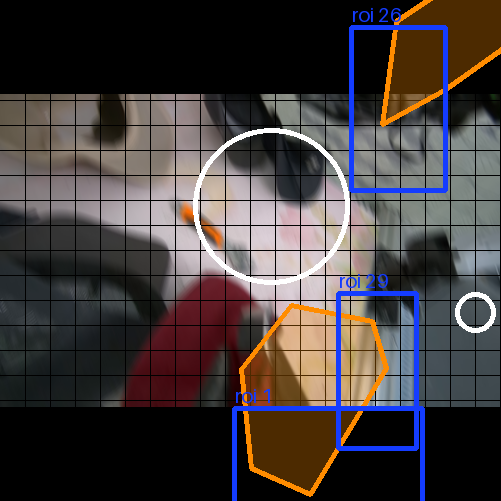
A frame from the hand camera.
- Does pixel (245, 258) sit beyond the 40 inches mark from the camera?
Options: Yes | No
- No
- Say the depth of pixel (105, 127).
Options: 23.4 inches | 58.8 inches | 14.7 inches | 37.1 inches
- 14.7 inches
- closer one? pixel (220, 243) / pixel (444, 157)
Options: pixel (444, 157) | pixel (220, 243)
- pixel (220, 243)
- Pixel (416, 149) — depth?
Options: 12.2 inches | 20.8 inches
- 20.8 inches
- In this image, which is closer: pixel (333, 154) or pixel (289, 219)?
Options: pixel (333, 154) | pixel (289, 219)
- pixel (289, 219)
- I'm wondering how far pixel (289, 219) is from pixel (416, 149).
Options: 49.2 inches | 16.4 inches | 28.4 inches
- 16.4 inches
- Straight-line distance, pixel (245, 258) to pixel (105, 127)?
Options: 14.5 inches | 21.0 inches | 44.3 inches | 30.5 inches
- 14.5 inches
